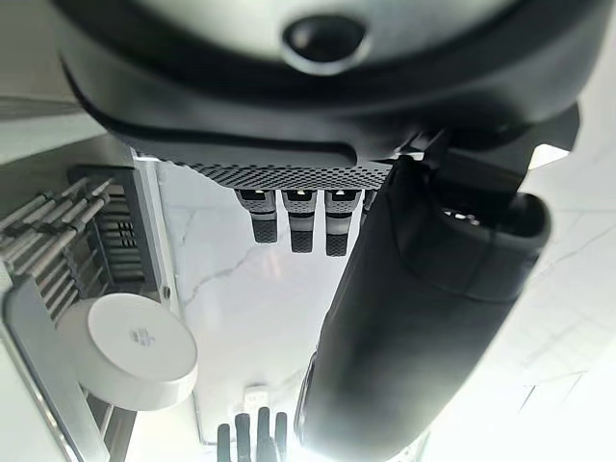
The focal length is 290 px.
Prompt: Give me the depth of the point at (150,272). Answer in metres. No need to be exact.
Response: 0.48

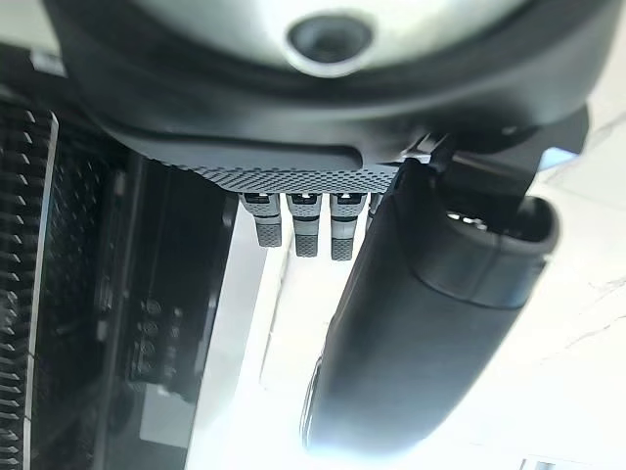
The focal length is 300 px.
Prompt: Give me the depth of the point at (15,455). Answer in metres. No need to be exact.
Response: 0.35

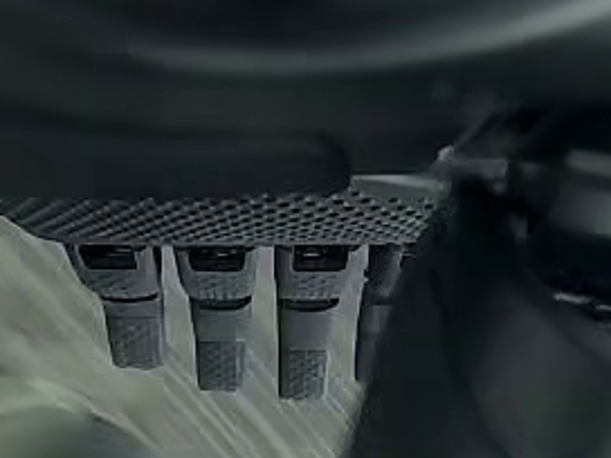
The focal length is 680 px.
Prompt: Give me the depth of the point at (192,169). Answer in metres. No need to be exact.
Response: 0.06

